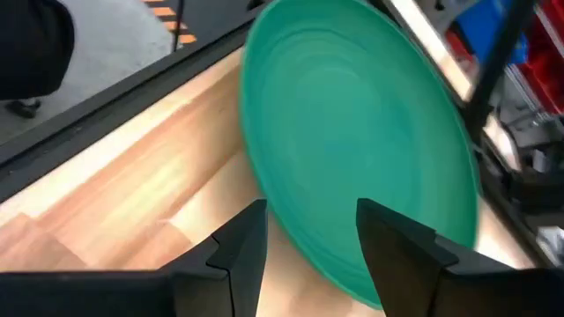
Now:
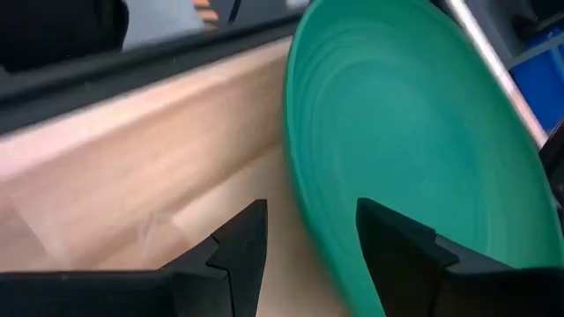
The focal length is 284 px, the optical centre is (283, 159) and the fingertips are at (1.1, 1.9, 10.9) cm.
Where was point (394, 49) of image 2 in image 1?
[333, 44]
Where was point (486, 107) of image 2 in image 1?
[419, 83]
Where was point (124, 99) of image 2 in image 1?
[114, 133]
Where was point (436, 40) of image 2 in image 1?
[370, 30]
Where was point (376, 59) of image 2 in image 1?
[318, 56]
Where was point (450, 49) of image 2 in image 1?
[384, 35]
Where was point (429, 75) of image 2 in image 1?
[367, 61]
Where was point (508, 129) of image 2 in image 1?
[438, 104]
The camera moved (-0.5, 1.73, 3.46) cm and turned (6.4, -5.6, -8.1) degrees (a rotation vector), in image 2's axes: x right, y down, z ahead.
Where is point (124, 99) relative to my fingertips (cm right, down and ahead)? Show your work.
Match in image 1: (114, 133)
Lens distortion: small
Corrected for the turn = (114, 133) rotated by (-6.4, 5.6, 8.1) degrees = (154, 145)
Parallax in y = 145 - 99 = 46 px
Pixels from centre = 145 - 159 = -14 px
Depth = (focal length · move down - pixels from centre · move ahead) / parallax = (284 · 1.73 - (-14) · 3.46) / 46 = (491.32 - (-48.44)) / 46 = 539.76 / 46 = 11.7 cm
Right of the camera = (x - centre x) · depth / focal length = (124 - 283) · 11.7 / 284 = -6.6 cm
Down from the camera = (y - centre y) · depth / focal length = (99 - 159) · 11.7 / 284 = -2.5 cm
From the fingertips = (right, down, depth) - fingertips = (-6.6, -2.5, 11.7) - (1.1, 1.9, 10.9) = (-7.7, -4.4, 0.8) cm
Would the fingertips close on that exact spot? no
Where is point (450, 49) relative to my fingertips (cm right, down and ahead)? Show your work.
Match in image 1: (384, 35)
Lens distortion: small
Corrected for the turn = (384, 35) rotated by (-6.4, 5.6, 8.1) degrees = (426, 84)
Parallax in y = 84 - 49 = 35 px
Pixels from centre = 84 - 159 = -75 px
Depth = (focal length · move down - pixels from centre · move ahead) / parallax = (284 · 1.73 - (-75) · 3.46) / 35 = (491.32 - (-259.5)) / 35 = 750.82 / 35 = 21.5 cm
Right of the camera ≈ 12.8 cm
Down from the camera ≈ -8.4 cm
From the fingertips = (right, down, depth) - fingertips = (12.8, -8.4, 21.5) - (1.1, 1.9, 10.9) = (11.7, -10.3, 10.6) cm
Would the fingertips close on that exact spot? no
